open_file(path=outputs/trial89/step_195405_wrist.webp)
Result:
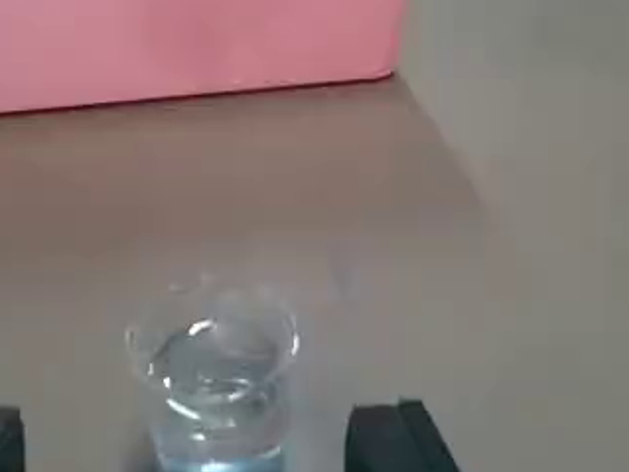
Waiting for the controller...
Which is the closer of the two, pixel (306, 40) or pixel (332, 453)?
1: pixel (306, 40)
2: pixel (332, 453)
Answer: 2
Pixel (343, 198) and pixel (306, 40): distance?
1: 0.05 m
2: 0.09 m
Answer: 2
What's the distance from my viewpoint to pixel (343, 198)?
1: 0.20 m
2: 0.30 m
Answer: 2
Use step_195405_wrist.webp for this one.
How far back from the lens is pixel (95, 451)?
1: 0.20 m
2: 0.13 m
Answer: 1
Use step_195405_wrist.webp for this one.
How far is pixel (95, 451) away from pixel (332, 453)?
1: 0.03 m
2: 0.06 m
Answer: 2
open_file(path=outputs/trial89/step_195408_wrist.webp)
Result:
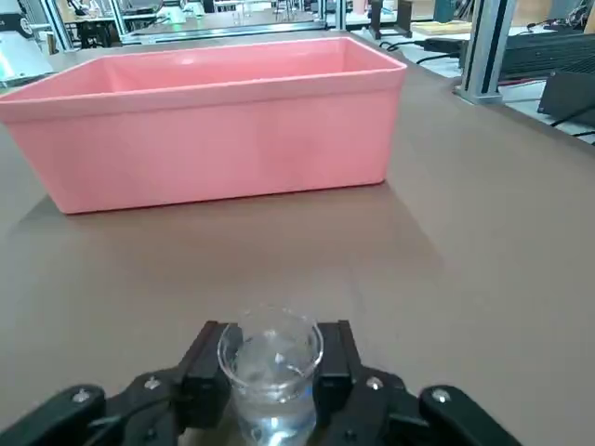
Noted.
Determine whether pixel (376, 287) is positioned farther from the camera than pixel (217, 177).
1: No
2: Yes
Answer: 1
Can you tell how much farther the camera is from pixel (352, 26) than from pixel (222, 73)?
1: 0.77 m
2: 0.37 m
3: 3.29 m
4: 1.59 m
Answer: 4
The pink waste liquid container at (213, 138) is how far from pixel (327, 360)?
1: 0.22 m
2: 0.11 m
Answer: 1
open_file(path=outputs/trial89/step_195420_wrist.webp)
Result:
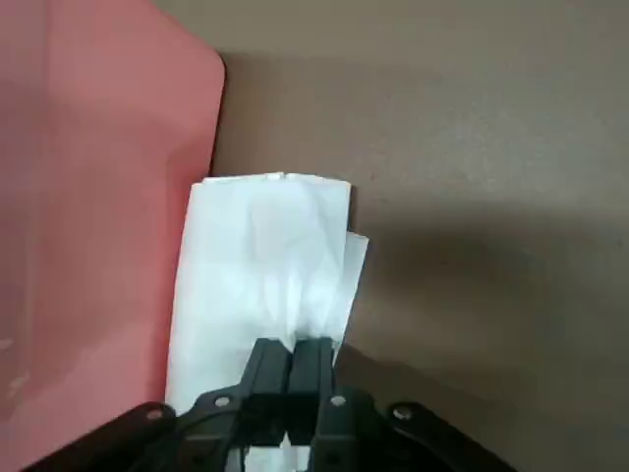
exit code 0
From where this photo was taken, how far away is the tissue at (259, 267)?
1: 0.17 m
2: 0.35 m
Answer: 1
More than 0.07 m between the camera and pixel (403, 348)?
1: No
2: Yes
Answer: 2
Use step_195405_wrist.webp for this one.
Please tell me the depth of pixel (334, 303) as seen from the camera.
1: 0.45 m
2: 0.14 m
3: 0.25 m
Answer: 3
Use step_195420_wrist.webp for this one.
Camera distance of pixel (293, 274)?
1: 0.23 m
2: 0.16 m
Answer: 2
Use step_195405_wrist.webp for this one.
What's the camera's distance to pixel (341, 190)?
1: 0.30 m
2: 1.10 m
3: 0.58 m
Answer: 1
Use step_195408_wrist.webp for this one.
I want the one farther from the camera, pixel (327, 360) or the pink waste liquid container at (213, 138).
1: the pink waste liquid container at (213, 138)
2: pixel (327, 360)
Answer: 1
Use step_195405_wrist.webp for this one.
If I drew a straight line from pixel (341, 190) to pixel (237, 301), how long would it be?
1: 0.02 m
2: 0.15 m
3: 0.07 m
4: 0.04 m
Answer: 3
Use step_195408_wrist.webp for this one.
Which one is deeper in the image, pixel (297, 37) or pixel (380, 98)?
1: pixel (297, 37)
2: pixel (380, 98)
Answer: 1
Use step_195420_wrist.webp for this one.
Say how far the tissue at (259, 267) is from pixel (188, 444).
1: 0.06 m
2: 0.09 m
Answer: 2
